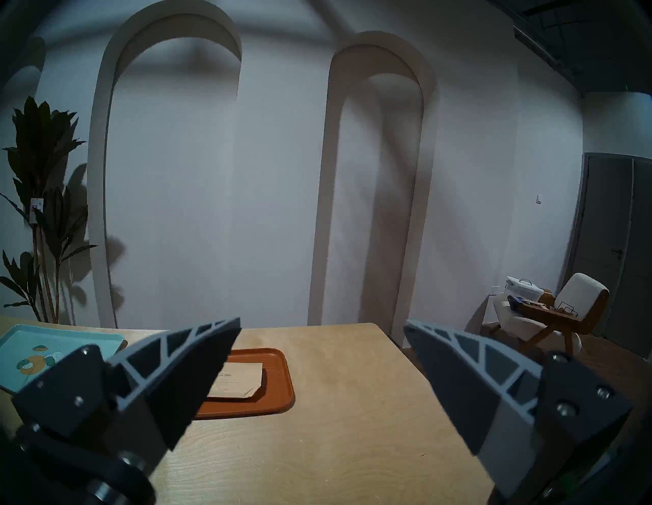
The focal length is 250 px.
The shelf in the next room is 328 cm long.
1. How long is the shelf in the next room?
The shelf in the next room is 328 cm long.
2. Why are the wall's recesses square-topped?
They aren't square-topped; the recesses have rounded, arched tops.
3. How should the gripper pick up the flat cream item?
Pinch it gently by an edge and lift slowly so it doesn't bend or crease.
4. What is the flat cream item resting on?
An orange-brown tray
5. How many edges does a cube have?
Twelve edges
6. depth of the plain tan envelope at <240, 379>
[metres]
~0.42 meters
